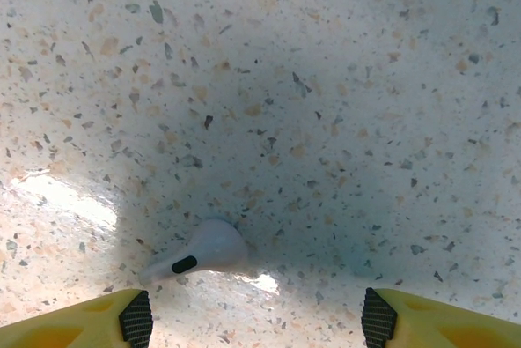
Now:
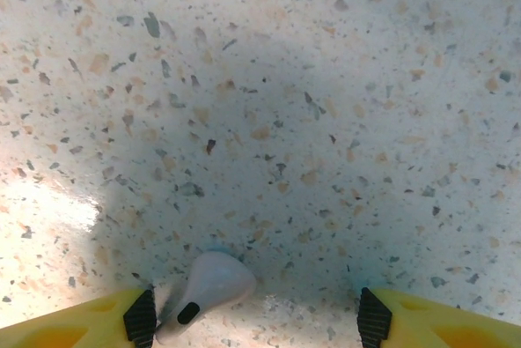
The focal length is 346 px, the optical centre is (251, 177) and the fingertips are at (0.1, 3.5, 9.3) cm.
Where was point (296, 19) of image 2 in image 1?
[284, 7]
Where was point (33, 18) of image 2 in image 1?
[52, 5]
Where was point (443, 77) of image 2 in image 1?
[417, 59]
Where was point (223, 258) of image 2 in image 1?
[220, 226]
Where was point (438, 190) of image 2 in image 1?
[415, 163]
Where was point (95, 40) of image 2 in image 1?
[105, 26]
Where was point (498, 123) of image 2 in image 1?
[468, 102]
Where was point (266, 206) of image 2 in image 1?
[258, 177]
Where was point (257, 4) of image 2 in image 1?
out of view
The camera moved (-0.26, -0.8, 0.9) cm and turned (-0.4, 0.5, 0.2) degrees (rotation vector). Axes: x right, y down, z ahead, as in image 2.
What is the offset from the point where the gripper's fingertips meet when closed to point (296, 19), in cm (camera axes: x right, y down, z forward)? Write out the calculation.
Same point in image 1: (284, 7)
Lens distortion: small
Corrected for the turn = (284, 7) rotated by (0.4, -0.5, -0.2) degrees = (280, 4)
Disparity in x = 280 − 296 = -16 px
Pixels from centre = 280 − 251 = 29 px
Depth = (focal length × move right − pixels from centre × move ahead) ÷ disparity = (346 × (-0.26) − 29 × 0.9) ÷ (-16) = (-89.96 − 26.1) ÷ (-16) = -116.06 ÷ (-16) = 7.3 cm
Right of the camera = (x − centre x) × depth ÷ focal length = (296 − 251) × 7.3 ÷ 346 = 0.9 cm
Down from the camera = (y − centre y) × depth ÷ focal length = (19 − 177) × 7.3 ÷ 346 = -3.3 cm
From the fingertips = (right, down, depth) − fingertips = (0.9, -3.3, 7.3) − (0.1, 3.5, 9.3) = (0.8, -6.8, -2.0) cm
If I closed now, would that point be between the fingertips? no
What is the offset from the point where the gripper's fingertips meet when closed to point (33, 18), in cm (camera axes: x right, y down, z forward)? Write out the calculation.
Same point in image 1: (52, 5)
Lens distortion: small
Corrected for the turn = (52, 5) rotated by (0.4, -0.5, -0.2) degrees = (47, 2)
Disparity in y = 2 − 18 = -16 px
Pixels from centre = 2 − 177 = -175 px
Depth = (focal length × move down − pixels from centre × move ahead) ÷ disparity = (346 × (-0.8) − (-175) × 0.9) ÷ (-16) = (-276.8 − (-157.5)) ÷ (-16) = -119.3 ÷ (-16) = 7.5 cm
Right of the camera = (x − centre x) × depth ÷ focal length = (33 − 251) × 7.5 ÷ 346 = -4.7 cm
Down from the camera = (y − centre y) × depth ÷ focal length = (18 − 177) × 7.5 ÷ 346 = -3.4 cm
From the fingertips = (right, down, depth) − fingertips = (-4.7, -3.4, 7.5) − (0.1, 3.5, 9.3) = (-4.8, -6.9, -1.8) cm
If I closed now, would that point be between the fingertips? no
